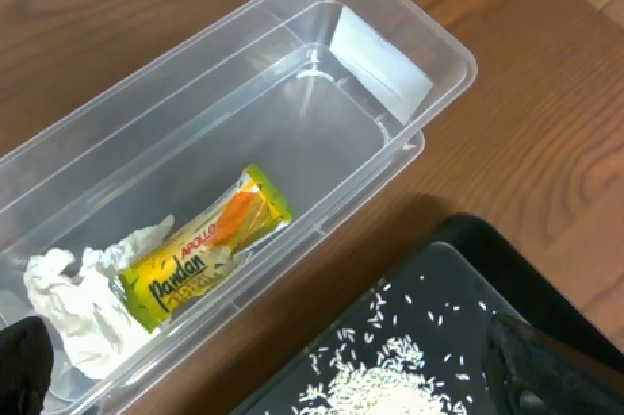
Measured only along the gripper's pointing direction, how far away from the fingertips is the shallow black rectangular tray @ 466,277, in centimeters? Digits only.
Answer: 19.8
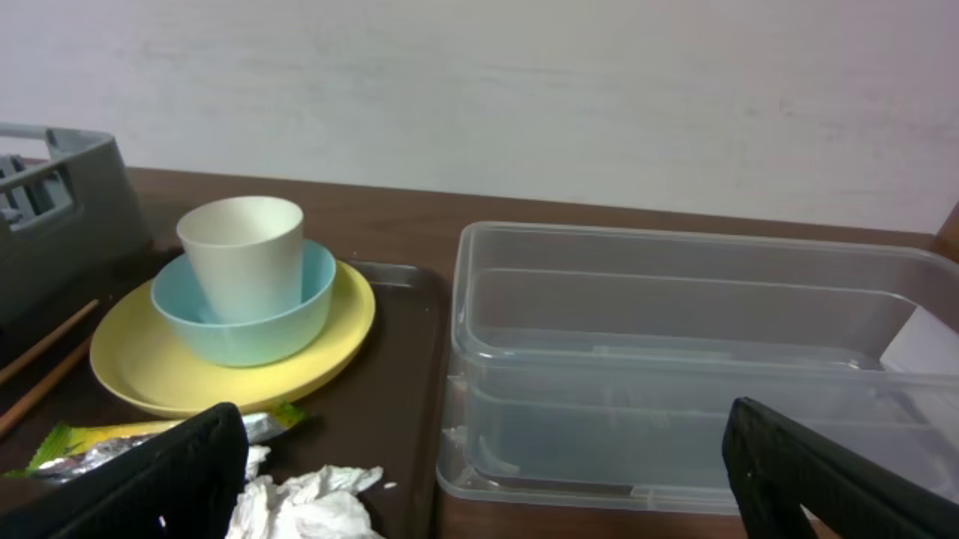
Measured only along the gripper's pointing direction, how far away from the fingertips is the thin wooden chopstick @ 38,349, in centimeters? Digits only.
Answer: 19.9
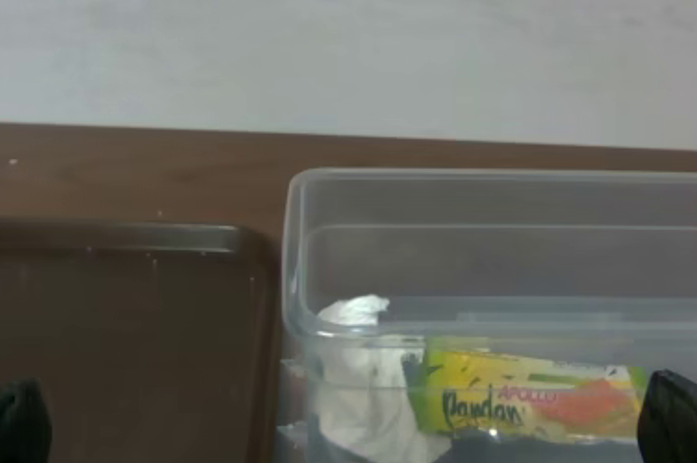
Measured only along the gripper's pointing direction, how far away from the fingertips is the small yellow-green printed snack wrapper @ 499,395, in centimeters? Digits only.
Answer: 16.2
